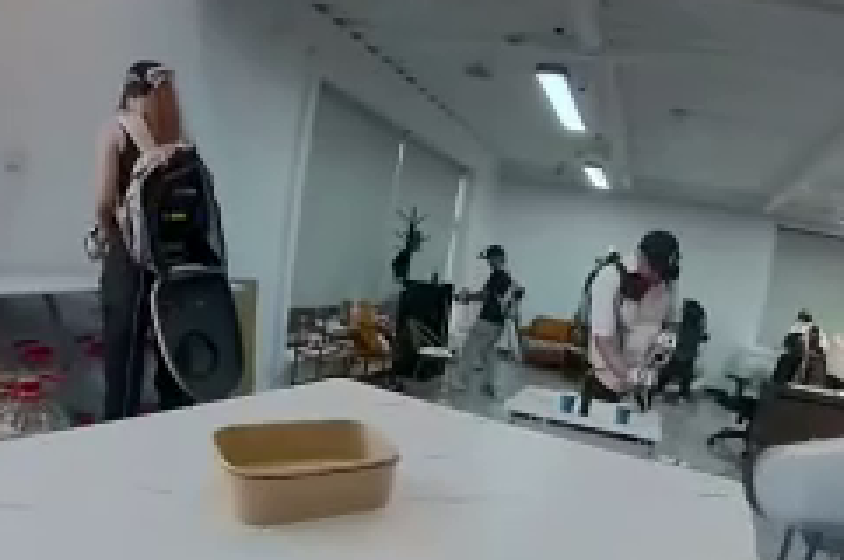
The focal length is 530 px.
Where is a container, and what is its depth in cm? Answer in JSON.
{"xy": [271, 488], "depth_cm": 40.4}
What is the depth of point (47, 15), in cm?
164.7
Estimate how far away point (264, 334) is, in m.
3.51
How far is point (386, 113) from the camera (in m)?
4.30
